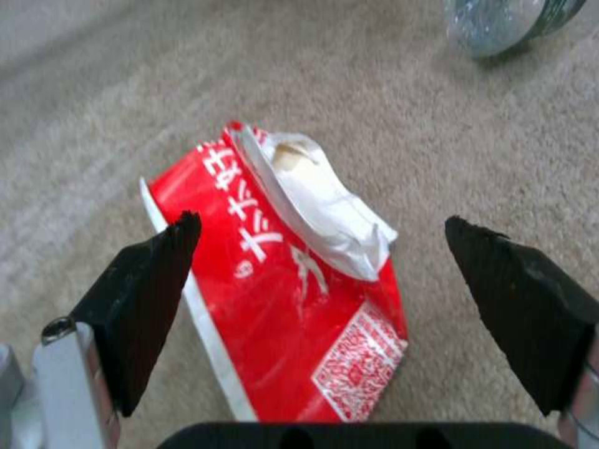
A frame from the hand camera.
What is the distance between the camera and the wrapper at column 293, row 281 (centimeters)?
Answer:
15.5 cm
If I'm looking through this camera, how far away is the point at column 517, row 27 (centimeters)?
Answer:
20.7 cm
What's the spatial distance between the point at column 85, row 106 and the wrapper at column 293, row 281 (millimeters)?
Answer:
230 mm
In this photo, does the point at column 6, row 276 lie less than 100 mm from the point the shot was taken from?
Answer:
no
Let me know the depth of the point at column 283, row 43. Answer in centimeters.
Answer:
27.1 cm
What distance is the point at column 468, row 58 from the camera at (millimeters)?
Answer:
242 mm
